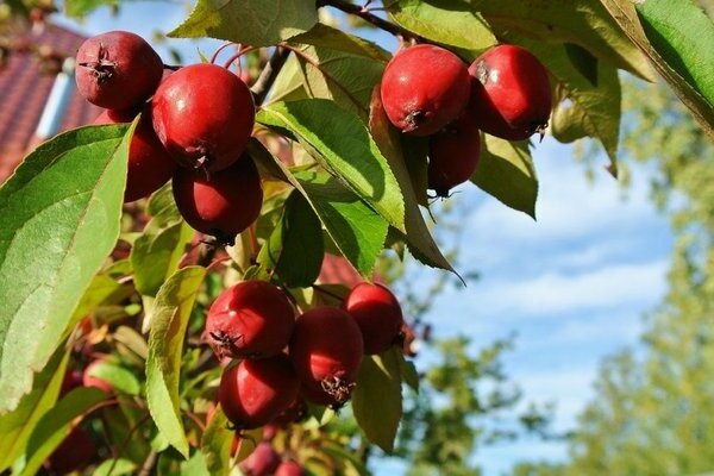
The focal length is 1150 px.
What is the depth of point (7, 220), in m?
0.30
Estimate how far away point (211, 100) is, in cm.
31.4
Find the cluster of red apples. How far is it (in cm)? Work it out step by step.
Location: (177, 129)
Endpoints: (96, 36), (254, 219)
Size in the image = √((254 - 96)² + (219 - 36)²) = 242 px
Physical size ≈ 6.8 cm
Distance = focal length × physical size / size in the image = 1150 × 6.8 / 242 = 32.3 cm
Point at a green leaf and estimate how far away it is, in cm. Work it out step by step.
Location: (170, 352)
Endpoints: (163, 436), (177, 271)
Size in the image = √((177 - 163)² + (436 - 271)²) = 166 px
Physical size ≈ 5.3 cm
Distance = focal length × physical size / size in the image = 1150 × 5.3 / 166 = 36.7 cm
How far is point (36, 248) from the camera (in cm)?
29.7
